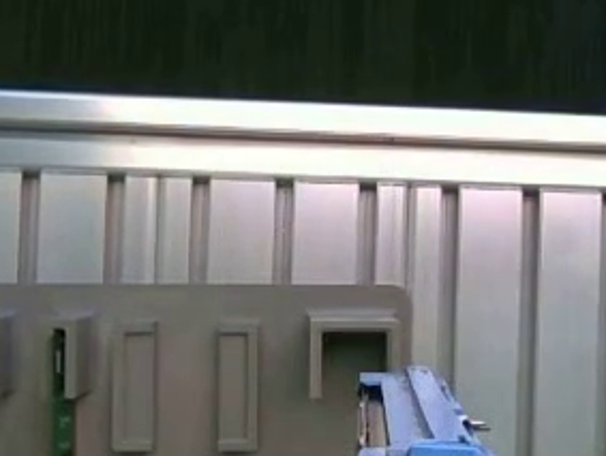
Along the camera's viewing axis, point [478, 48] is 123cm out.
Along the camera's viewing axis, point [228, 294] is 40cm out.
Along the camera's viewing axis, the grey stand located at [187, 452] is 39cm out.
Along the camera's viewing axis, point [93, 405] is 39cm out.
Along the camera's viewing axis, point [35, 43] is 123cm out.
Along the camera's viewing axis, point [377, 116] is 41cm out.
